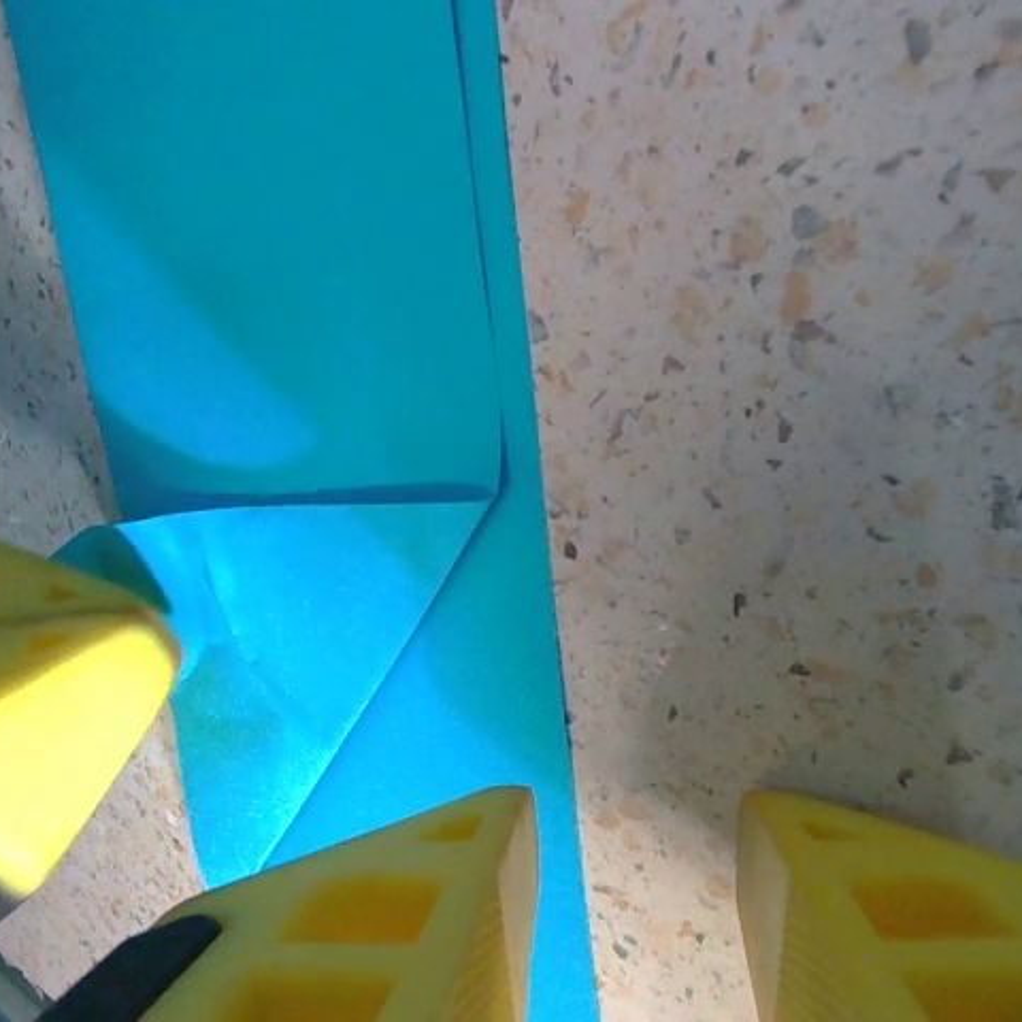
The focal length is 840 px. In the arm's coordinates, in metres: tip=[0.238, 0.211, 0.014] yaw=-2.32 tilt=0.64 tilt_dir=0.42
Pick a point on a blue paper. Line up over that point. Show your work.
Blue paper: pixel (279, 179)
Where the gripper would land: (670, 802)
Gap right in the image: about -0.060 m
Gap up in the image: about 0.076 m
Image right, in the arm's axes = (cos(yaw), sin(yaw)) = (cos(-2.32), sin(-2.32)) = (-0.681, -0.732)
Image up, in the arm's axes = (-sin(yaw), cos(yaw)) = (0.732, -0.681)
Move = gap right * image right + gap up * image up = -0.060 * (-0.681, -0.732) + 0.076 * (0.732, -0.681) = (0.096, -0.008) m
Goal = tip + move = (0.238, 0.211) + (0.096, -0.008) = (0.334, 0.203) m
Length of the move = sqrt(0.096^2 + (-0.008)^2) = 0.096 m
Lined up already (within 0.02 m)? 0.096 >= 0.02, so no
